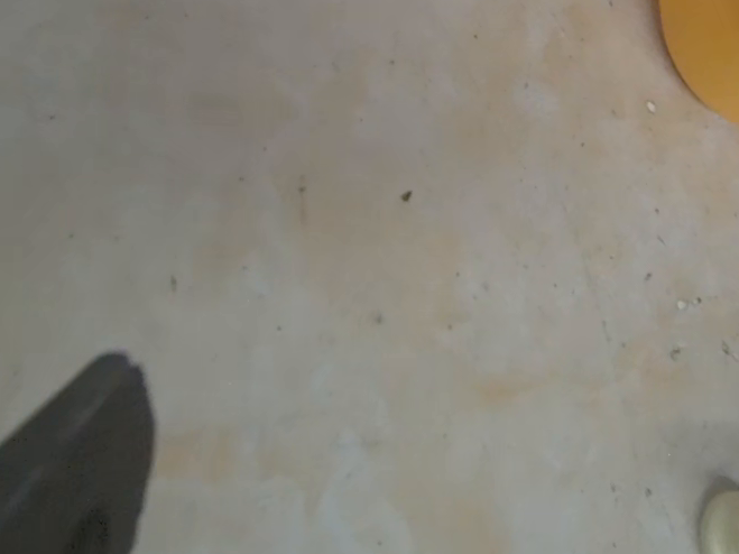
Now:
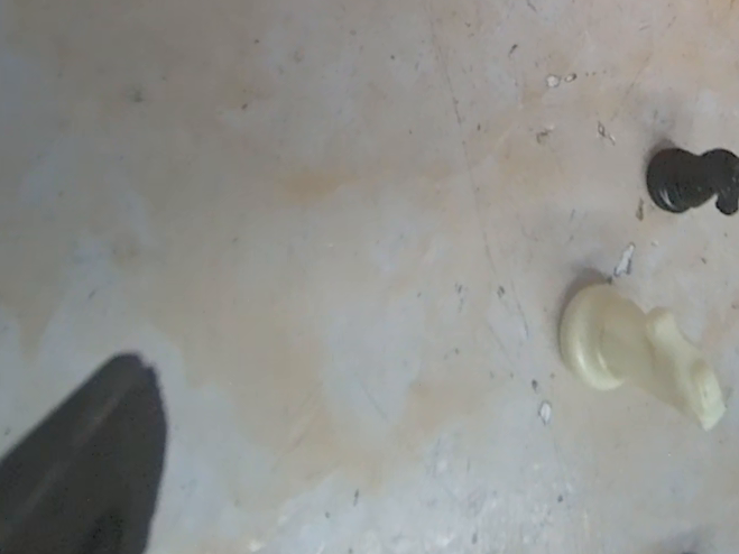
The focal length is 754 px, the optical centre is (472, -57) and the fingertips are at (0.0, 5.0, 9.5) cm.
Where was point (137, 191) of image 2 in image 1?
[379, 393]
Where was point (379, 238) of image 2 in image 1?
[549, 439]
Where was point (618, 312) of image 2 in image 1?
out of view
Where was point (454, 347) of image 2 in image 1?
[612, 540]
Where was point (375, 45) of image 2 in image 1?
[541, 276]
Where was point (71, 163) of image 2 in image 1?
[336, 370]
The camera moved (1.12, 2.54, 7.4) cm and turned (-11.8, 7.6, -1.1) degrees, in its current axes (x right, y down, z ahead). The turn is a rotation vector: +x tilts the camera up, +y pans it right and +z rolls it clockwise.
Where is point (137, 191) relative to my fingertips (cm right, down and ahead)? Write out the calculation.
In image 1: (379, 393)
Lens distortion: small
With the camera's turn undone = (379, 393) rotated by (11.8, -7.6, 1.1) degrees = (282, 208)
Parallax in x = 282 - 137 = 145 px
Pixels from centre = 282 - 472 = -190 px
Depth = (focal length × move right - pixels from centre × move ahead) / parallax = (754 × 1.12 - (-190) × 7.4) / 145 = (844.48 - (-1406)) / 145 = 2250.48 / 145 = 15.5 cm
Right of the camera ≈ -6.9 cm
Down from the camera ≈ 4.8 cm
Offset = (right, down, depth) - fingertips = (-6.9, 4.8, 15.5) - (0.0, 5.0, 9.5) = (-6.9, -0.2, 6.0) cm
Between the fingers? no
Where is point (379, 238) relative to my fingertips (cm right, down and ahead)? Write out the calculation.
In image 1: (549, 439)
Lens distortion: small
With the camera's turn undone = (549, 439) rotated by (11.8, -7.6, 1.1) degrees = (439, 239)
Parallax in x = 439 - 379 = 60 px
Pixels from centre = 439 - 472 = -33 px
Depth = (focal length × move right - pixels from centre × move ahead) / parallax = (754 × 1.12 - (-33) × 7.4) / 60 = (844.48 - (-244.2)) / 60 = 1088.68 / 60 = 18.1 cm
Right of the camera ≈ -2.2 cm
Down from the camera ≈ 6.6 cm
Offset = (right, down, depth) - fingertips = (-2.2, 6.6, 18.1) - (0.0, 5.0, 9.5) = (-2.2, 1.6, 8.6) cm
Between the fingers? no
